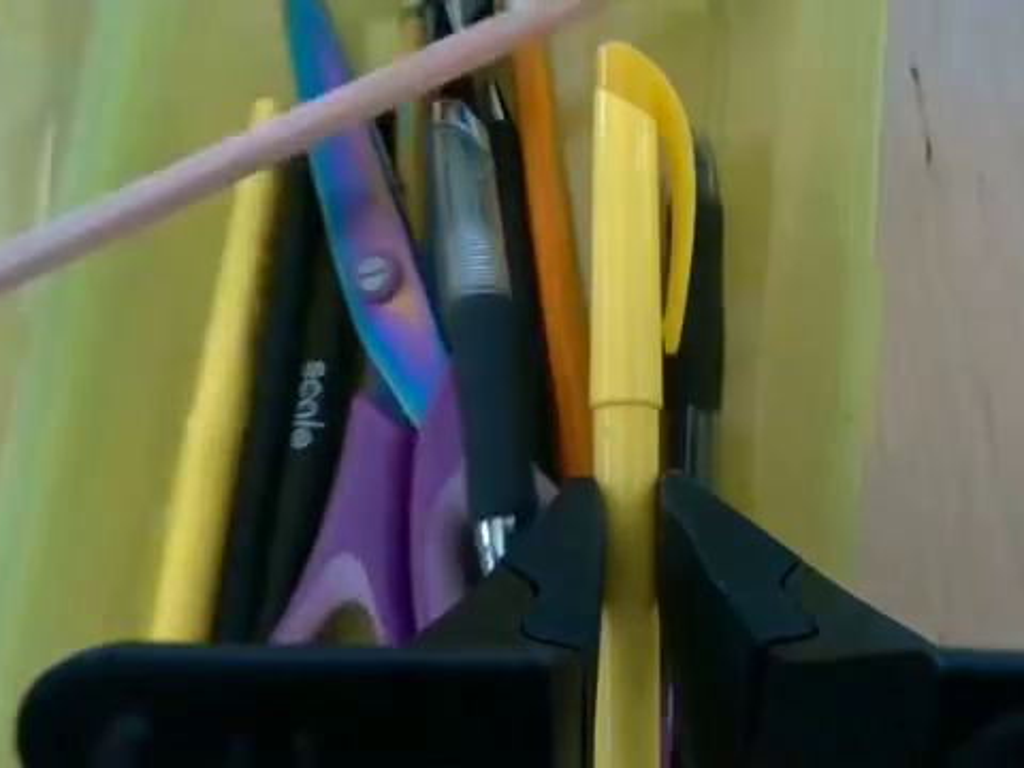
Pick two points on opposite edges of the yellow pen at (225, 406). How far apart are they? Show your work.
Actual size ≈ 1.2 cm
Edges: (192, 401), (244, 410)
Size in pixels = √((244 - 192)² + (410 - 401)²) = 53 px
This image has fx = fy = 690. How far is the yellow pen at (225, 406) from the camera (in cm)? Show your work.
Depth = focal length × actual size / size in pixels = 690 × 1.2 / 53 = 15.6 cm
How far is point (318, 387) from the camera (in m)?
0.145
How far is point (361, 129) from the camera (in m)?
0.148
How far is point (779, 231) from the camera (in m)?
0.139
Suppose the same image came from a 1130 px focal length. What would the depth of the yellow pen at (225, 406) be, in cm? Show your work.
Depth = focal length × actual size / size in pixels = 1130 × 1.2 / 53 = 25.6 cm
